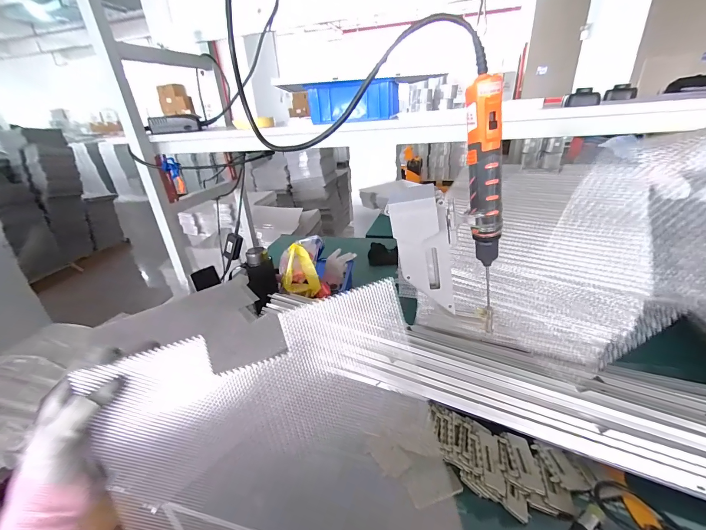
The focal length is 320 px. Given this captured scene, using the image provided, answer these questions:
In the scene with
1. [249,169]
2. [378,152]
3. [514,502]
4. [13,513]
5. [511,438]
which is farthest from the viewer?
[249,169]

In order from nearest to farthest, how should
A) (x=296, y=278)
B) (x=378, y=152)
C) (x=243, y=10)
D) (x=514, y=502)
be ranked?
(x=514, y=502) → (x=243, y=10) → (x=296, y=278) → (x=378, y=152)

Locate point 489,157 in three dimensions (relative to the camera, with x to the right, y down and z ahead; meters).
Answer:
(0.147, -0.115, 0.342)

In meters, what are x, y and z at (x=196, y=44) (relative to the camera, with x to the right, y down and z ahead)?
(-0.414, -0.583, 0.843)

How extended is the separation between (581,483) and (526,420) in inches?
4.24

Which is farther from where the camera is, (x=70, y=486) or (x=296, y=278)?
(x=296, y=278)

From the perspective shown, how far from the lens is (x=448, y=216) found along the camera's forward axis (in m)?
0.379

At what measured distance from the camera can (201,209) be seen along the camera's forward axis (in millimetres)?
2352

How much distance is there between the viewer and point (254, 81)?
2.397 ft

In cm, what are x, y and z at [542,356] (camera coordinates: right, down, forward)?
(35.6, 17.2, 59.7)

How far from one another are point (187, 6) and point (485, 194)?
84.3cm

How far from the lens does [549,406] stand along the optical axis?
553mm

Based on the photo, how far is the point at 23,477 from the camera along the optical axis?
0.847ft

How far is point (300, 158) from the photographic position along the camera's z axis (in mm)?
2613

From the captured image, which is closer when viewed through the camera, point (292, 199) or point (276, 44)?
point (276, 44)

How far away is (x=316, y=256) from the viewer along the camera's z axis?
110.0 centimetres

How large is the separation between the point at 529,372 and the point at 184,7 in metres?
1.088

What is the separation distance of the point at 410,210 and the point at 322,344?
436 millimetres

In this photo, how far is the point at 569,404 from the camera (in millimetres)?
535

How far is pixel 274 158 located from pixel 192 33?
6.019ft

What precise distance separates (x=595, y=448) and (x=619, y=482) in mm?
59

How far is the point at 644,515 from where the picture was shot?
466 millimetres
